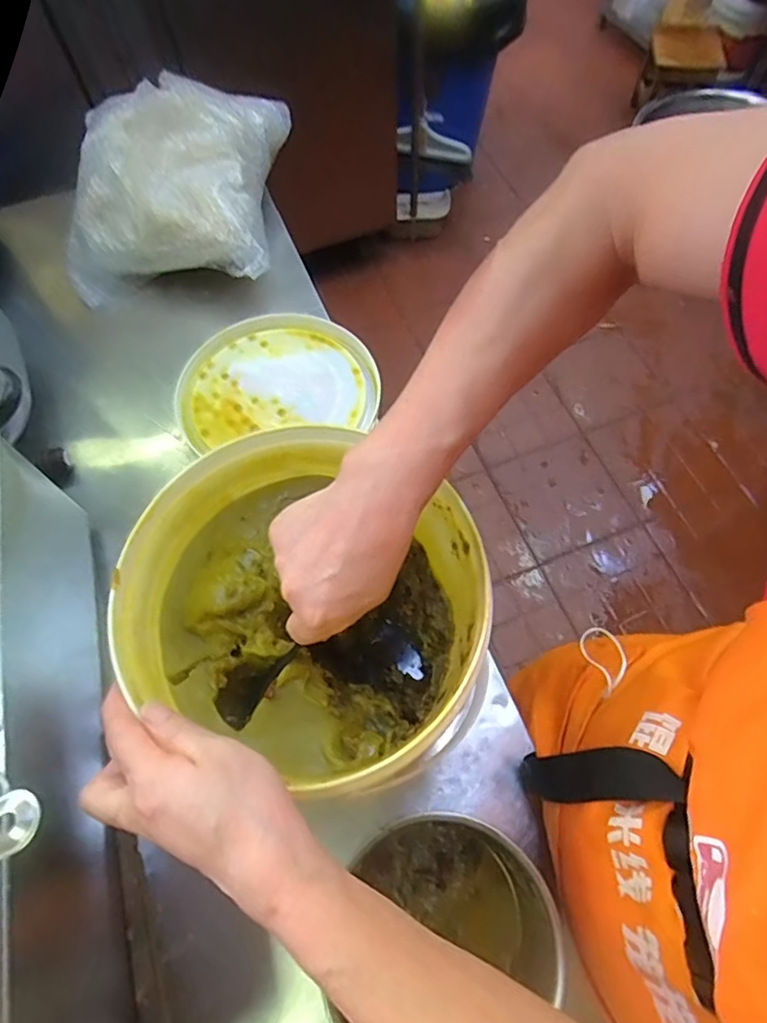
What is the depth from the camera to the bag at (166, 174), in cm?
77.4
